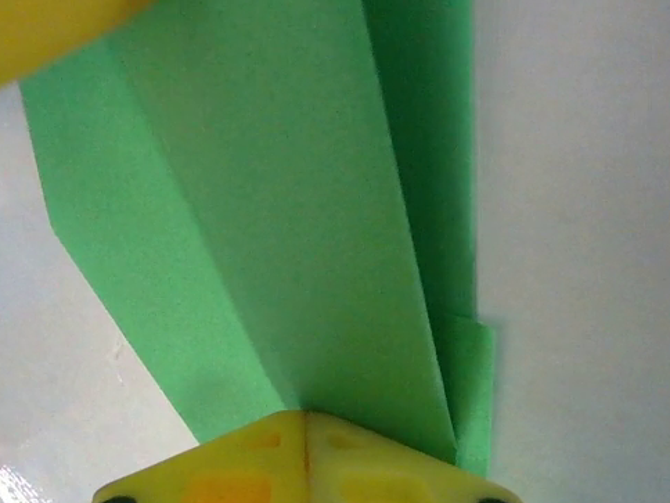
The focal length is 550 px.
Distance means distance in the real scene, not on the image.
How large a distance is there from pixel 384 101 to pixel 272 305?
3.5cm

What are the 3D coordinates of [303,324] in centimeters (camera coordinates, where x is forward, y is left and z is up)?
(8.0, 0.5, -1.1)

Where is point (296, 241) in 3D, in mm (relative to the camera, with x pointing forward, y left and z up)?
(74, 5, 1)

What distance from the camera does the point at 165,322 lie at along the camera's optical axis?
0.106 meters

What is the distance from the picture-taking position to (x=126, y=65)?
0.078 metres

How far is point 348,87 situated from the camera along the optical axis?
0.061 metres

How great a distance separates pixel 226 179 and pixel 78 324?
0.083 metres

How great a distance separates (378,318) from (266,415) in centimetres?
3.6

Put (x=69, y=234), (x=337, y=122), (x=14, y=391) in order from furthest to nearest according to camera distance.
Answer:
(x=14, y=391) → (x=69, y=234) → (x=337, y=122)

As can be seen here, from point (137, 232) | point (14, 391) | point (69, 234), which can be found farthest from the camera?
point (14, 391)

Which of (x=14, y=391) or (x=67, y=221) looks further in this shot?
(x=14, y=391)

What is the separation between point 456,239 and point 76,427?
0.143 m

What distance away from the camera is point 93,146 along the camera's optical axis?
0.098m

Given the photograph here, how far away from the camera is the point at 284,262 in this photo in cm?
7.7

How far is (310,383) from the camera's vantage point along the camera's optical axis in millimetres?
84

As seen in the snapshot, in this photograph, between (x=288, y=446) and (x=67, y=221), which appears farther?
(x=67, y=221)

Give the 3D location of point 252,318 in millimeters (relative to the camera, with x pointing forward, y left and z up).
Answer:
(86, 13, -11)

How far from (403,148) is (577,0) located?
0.022 metres

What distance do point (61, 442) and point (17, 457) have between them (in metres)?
0.056

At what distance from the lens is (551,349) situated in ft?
0.211

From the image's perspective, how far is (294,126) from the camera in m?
0.066

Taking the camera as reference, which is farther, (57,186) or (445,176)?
(57,186)

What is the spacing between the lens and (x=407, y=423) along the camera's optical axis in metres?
0.077
